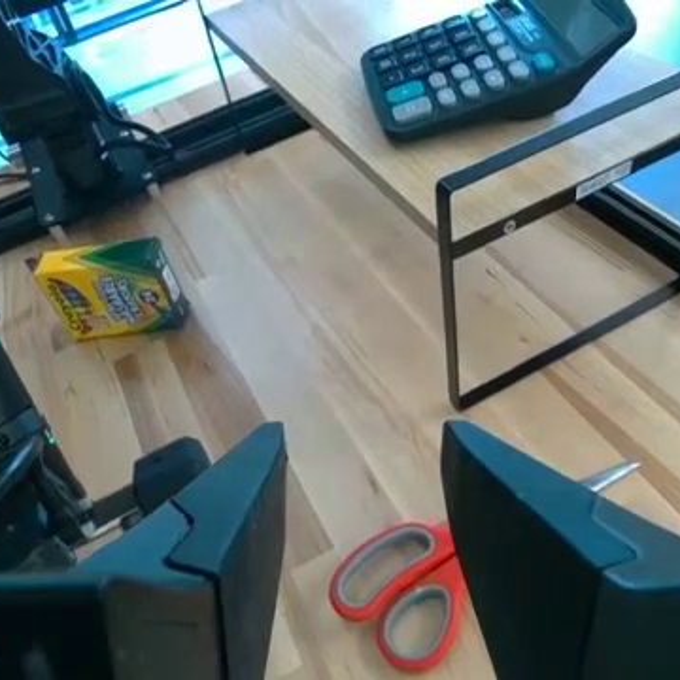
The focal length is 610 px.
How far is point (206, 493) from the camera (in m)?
0.075
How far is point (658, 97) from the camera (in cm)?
33.0
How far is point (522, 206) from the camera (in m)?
0.311
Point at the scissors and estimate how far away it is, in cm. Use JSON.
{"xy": [427, 578], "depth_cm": 33.8}
